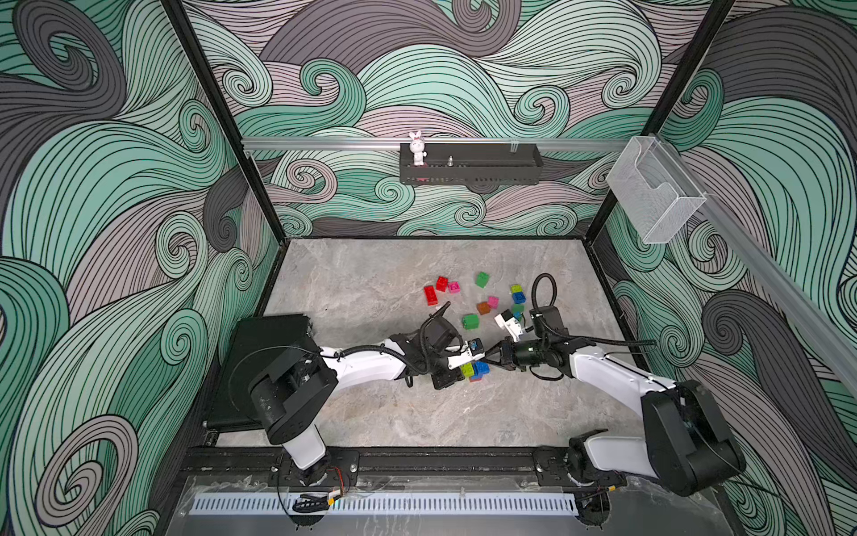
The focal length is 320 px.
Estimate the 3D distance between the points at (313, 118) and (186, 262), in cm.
51.3
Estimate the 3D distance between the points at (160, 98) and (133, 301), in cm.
43.6
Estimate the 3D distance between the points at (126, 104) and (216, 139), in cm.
27.6
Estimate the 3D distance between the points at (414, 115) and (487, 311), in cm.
62.0
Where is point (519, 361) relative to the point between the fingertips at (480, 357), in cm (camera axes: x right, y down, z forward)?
7.8, -1.1, -7.2
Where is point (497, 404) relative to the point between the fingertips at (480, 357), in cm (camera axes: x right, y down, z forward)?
4.8, 12.7, 1.2
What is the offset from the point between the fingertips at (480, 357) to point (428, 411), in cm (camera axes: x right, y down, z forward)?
-13.4, 14.0, 0.1
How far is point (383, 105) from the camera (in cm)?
90.7
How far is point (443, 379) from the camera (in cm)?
76.0
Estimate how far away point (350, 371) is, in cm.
50.0
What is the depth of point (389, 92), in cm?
87.8
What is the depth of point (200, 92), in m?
0.830
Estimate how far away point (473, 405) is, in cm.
84.3
